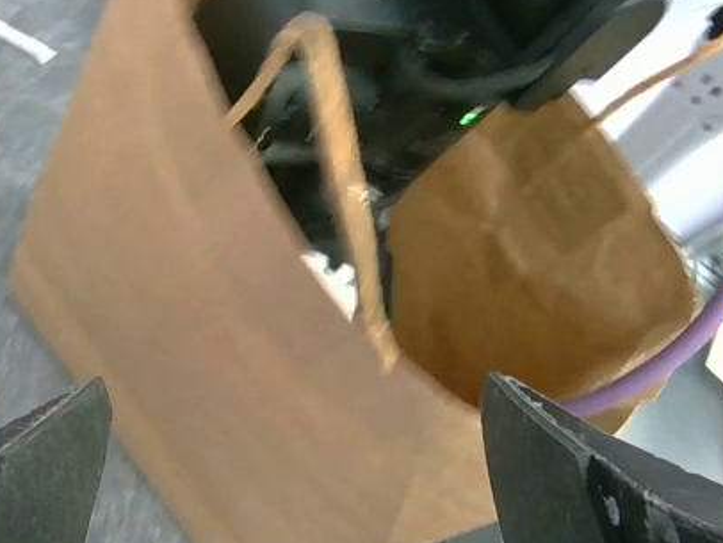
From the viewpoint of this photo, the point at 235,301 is 25.5 centimetres away.
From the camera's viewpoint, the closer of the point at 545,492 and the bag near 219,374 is the point at 545,492.
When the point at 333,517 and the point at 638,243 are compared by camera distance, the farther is the point at 638,243.
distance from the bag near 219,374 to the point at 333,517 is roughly 7.9 centimetres
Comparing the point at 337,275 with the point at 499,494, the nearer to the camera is the point at 499,494.
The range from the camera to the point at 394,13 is 22.4 centimetres.
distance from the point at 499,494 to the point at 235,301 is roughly 14.2 centimetres
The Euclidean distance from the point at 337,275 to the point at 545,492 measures 22.2 centimetres.
